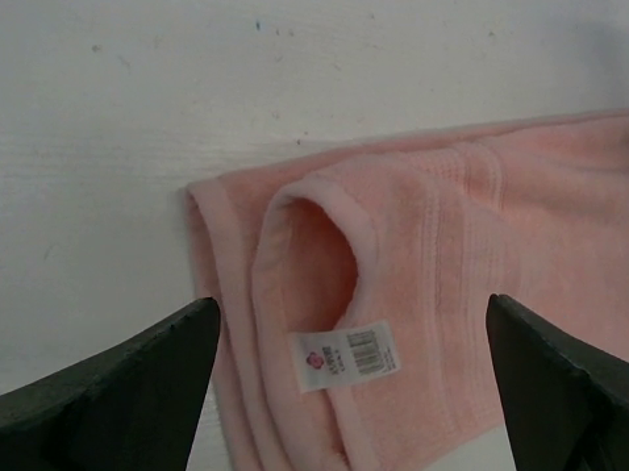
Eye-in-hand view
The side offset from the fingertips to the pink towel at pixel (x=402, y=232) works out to 0.7 in to the right.
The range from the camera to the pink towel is 10.3 in.
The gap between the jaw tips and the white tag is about 4.6 in.
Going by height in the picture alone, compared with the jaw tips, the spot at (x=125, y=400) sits lower.
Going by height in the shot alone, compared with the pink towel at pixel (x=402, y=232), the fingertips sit lower.
